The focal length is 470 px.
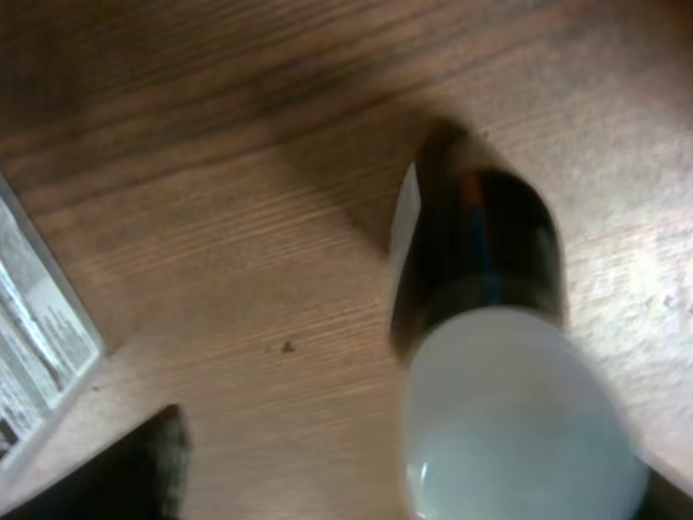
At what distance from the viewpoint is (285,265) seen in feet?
0.558

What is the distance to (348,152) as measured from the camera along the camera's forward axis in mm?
152

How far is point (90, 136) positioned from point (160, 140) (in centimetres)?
2.4

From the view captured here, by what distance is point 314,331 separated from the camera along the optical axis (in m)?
0.182

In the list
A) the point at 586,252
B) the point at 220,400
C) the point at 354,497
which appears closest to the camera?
the point at 586,252

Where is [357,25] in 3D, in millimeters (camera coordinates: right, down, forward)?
(3, -69, 137)

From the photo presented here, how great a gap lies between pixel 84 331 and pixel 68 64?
0.091 m

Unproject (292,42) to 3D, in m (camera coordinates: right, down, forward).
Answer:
(-0.016, -0.065, 0.139)

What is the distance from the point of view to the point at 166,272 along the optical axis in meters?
0.175

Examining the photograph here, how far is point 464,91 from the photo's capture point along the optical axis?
14.2 cm

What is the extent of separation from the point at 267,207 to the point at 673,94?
0.131 metres

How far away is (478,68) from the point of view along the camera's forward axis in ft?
0.458

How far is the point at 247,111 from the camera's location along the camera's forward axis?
149 millimetres

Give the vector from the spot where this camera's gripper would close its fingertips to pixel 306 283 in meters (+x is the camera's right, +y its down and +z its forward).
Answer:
(-0.014, -0.026, 0.078)

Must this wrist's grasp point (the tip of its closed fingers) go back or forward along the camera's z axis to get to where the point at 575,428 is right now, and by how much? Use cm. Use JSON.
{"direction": "back", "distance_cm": 3.6}

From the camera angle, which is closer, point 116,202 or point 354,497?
point 116,202

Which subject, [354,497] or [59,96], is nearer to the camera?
[59,96]

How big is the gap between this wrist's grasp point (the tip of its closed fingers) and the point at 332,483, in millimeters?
139

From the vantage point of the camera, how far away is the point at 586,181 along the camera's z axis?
0.151m

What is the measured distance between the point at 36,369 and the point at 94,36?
0.102m

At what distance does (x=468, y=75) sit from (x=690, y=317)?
0.121 meters

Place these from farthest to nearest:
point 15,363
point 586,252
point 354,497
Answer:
point 354,497, point 586,252, point 15,363

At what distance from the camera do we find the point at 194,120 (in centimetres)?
15.1

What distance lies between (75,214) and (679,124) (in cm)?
20.2

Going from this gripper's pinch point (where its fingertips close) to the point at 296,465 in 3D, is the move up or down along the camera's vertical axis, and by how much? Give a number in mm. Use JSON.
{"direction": "down", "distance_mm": 59}

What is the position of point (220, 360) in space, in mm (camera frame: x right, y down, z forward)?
(-51, 41, 190)
